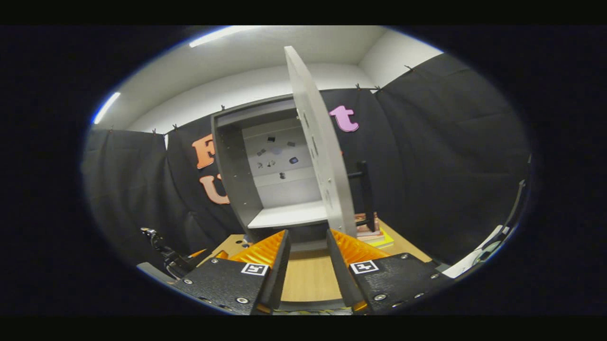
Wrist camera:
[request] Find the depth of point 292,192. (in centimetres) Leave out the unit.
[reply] 93.7
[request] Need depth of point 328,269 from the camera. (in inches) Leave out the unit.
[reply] 22.1
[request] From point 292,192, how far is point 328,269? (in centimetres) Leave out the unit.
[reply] 58.2
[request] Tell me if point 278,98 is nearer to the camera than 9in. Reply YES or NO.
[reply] NO
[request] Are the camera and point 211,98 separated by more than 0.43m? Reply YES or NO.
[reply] YES
